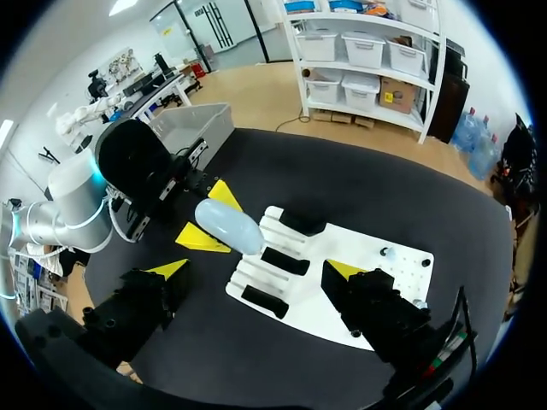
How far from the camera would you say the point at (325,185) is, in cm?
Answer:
about 30 cm
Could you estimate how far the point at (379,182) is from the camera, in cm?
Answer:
about 27 cm
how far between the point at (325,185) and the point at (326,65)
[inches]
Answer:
about 51 in
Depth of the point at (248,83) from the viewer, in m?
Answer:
about 2.43 m
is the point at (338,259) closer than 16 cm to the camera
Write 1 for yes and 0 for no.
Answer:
0
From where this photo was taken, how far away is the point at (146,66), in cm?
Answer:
about 270 cm
